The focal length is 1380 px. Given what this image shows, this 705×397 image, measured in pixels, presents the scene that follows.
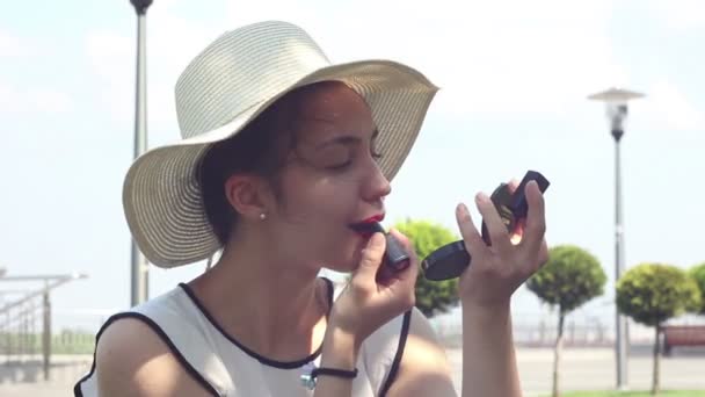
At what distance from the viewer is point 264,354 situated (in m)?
2.71

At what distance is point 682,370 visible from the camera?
27641 mm

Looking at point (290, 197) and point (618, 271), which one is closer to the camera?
point (290, 197)

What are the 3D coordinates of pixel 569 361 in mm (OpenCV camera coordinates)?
(4943, 3704, 31266)

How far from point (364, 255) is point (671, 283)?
64.0ft

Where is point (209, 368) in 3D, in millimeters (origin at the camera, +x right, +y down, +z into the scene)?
(-277, 328, 2656)

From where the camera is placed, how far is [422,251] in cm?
1653

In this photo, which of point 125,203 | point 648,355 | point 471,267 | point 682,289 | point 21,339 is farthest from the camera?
point 648,355

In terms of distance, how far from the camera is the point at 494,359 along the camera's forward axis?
246cm

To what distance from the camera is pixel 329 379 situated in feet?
8.09

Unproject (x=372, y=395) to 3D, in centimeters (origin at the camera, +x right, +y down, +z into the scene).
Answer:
(4, 38, 269)

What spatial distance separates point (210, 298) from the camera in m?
2.74

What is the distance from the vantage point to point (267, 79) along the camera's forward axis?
2705 millimetres

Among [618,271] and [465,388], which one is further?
[618,271]

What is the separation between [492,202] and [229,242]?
0.67 meters

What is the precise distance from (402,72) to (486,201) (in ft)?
1.99

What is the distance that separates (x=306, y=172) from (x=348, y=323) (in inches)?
11.6

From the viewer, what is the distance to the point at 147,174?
9.21 ft

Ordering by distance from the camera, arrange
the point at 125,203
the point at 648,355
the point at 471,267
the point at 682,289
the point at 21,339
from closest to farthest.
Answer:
1. the point at 471,267
2. the point at 125,203
3. the point at 21,339
4. the point at 682,289
5. the point at 648,355

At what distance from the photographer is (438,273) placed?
2398 mm

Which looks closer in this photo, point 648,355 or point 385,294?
point 385,294

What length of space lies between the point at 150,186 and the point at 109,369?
399 millimetres

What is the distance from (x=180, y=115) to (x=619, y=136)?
1857 cm
